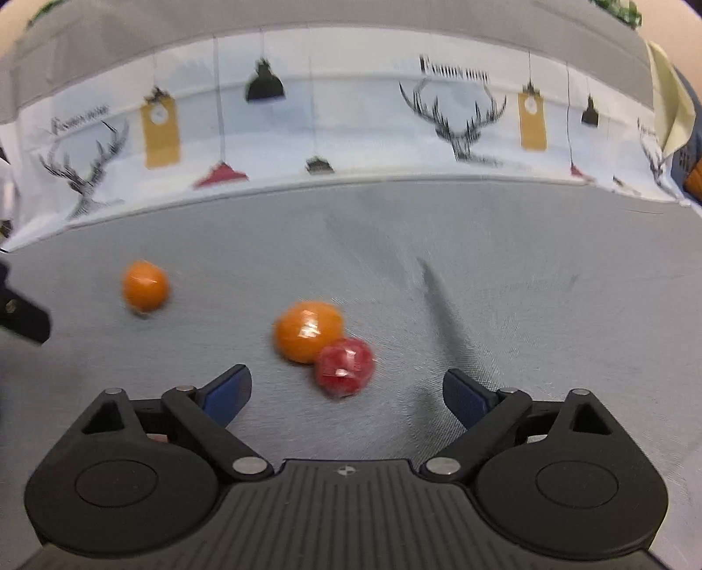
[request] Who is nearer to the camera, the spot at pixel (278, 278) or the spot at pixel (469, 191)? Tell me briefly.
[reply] The spot at pixel (278, 278), by the look of it.
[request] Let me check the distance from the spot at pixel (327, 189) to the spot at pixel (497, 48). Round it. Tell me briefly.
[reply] Roughly 16 in.
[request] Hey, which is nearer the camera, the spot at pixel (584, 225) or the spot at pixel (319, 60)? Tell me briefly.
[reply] The spot at pixel (584, 225), by the look of it.
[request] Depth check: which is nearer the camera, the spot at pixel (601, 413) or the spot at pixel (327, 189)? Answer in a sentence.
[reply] The spot at pixel (601, 413) is the nearer one.
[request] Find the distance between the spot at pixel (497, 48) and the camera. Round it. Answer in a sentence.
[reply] The camera is 16 in from the spot at pixel (497, 48).
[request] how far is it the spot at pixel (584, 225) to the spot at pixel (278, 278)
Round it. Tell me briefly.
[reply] Roughly 14 in.
